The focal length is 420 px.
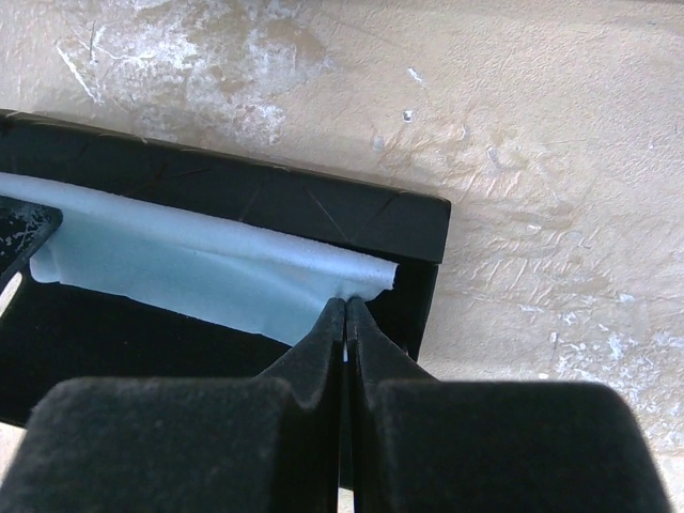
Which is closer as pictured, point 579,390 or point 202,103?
point 579,390

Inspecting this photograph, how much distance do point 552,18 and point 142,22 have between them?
0.139 meters

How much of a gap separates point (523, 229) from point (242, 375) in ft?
0.371

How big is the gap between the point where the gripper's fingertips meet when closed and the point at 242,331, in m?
0.039

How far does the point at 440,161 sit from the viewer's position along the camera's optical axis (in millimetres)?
146

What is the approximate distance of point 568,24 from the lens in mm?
133

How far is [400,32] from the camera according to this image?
139 mm

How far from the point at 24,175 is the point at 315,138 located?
0.304 feet

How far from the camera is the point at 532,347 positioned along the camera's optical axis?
158 mm

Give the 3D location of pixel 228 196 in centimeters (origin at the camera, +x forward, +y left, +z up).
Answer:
(12.4, 3.6, 2.0)

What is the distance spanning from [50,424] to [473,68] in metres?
0.146

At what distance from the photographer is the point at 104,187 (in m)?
0.126

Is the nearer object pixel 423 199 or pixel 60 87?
pixel 423 199

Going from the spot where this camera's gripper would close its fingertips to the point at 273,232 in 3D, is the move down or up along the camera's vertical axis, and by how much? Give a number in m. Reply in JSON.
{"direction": "up", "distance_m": 0.025}

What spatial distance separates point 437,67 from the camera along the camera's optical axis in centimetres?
14.0

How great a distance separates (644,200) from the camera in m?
0.142

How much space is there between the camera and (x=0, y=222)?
12.8 centimetres

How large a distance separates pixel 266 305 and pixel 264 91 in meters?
0.075

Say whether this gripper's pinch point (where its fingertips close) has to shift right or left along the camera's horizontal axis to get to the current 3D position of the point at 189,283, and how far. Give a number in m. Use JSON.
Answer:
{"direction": "left", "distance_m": 0.056}

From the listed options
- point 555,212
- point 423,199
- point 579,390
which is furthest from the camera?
point 555,212

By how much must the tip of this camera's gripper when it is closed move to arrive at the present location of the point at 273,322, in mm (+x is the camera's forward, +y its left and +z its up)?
(0, 26, -6)

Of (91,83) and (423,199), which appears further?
(91,83)

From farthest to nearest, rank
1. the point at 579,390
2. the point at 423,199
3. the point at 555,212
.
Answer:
1. the point at 555,212
2. the point at 423,199
3. the point at 579,390

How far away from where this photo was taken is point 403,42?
139 millimetres

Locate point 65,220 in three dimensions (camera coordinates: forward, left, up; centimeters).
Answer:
(14.3, 9.7, 1.4)

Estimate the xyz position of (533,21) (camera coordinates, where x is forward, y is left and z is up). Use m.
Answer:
(0.134, -0.060, 0.078)
